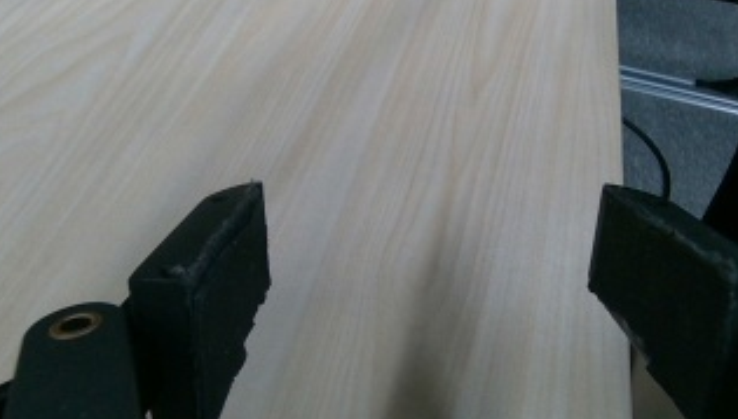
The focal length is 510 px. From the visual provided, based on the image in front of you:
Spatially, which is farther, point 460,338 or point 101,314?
point 460,338

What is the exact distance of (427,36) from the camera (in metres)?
0.253

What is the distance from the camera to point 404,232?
0.186 meters

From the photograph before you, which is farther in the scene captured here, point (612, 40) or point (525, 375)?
point (612, 40)

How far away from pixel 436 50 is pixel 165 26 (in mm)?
135

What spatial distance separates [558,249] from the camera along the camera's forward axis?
18.5 cm

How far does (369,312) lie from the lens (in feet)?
0.553

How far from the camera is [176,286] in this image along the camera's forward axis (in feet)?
0.229

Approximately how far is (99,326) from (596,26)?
0.276 m

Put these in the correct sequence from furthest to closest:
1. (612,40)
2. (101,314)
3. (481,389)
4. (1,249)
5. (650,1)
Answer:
1. (650,1)
2. (612,40)
3. (1,249)
4. (481,389)
5. (101,314)

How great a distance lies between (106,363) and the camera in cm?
6.2

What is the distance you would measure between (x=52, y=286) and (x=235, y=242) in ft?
0.394

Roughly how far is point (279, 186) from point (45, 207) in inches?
3.30

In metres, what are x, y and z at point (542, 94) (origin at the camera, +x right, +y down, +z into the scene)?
(0.081, -0.053, 0.231)

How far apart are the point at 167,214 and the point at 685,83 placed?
1.352 metres

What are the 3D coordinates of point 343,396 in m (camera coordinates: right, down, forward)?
(-0.007, 0.055, 0.153)

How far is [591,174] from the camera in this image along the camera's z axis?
205mm

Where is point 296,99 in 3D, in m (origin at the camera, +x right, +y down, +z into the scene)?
(-0.032, -0.049, 0.224)

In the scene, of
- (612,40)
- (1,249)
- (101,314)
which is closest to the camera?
(101,314)

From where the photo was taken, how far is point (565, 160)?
20.9 cm

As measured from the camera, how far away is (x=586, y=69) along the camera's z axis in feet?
0.800

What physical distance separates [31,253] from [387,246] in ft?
0.399

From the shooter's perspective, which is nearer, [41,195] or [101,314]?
[101,314]
